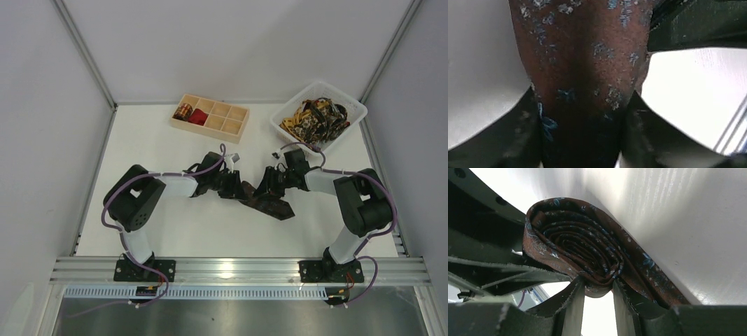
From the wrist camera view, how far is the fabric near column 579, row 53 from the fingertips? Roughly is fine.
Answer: I estimate 54 mm.
